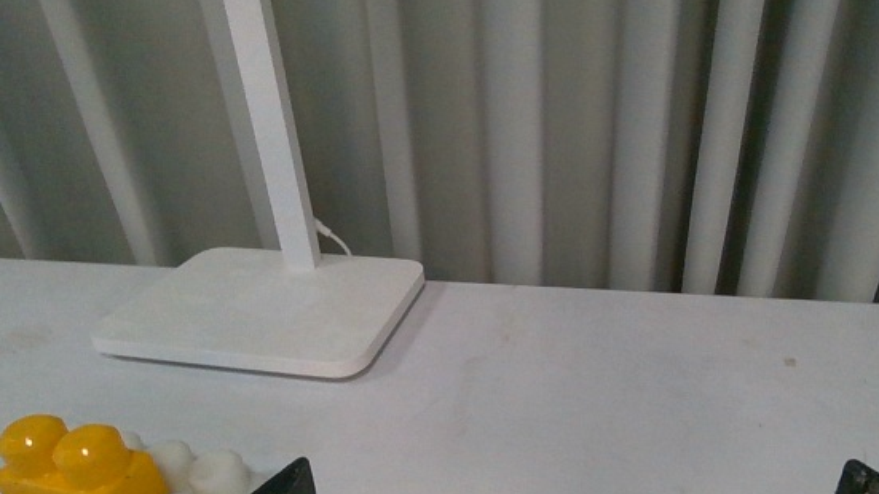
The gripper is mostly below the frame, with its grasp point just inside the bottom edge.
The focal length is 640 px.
Input: Estimate the straight-line distance from the gripper tips to the yellow block at column 75, row 480. Roughly is fine. Reply in plain English.
Output: The fingertips are 24 centimetres from the yellow block at column 75, row 480.
